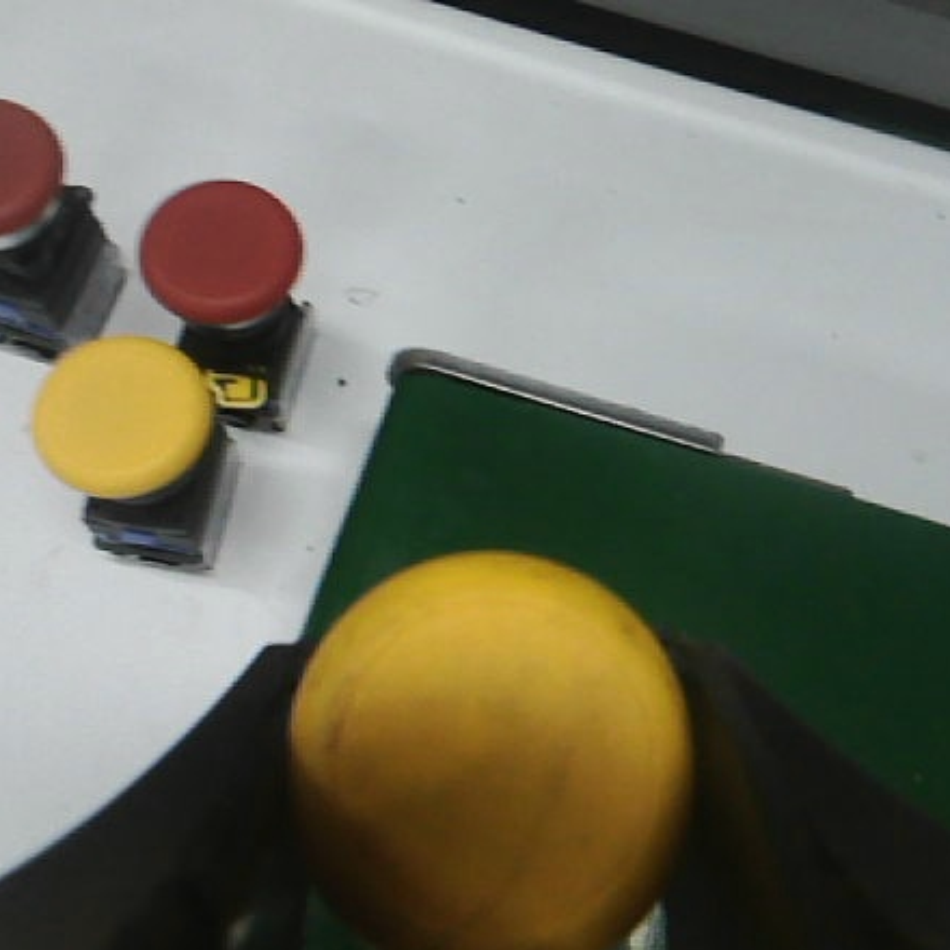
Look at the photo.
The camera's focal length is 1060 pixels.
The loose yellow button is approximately 0.037 meters in width.
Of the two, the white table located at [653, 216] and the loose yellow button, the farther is the white table.
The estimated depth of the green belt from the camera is 0.239 meters.
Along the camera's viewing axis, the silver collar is 0.262 meters out.
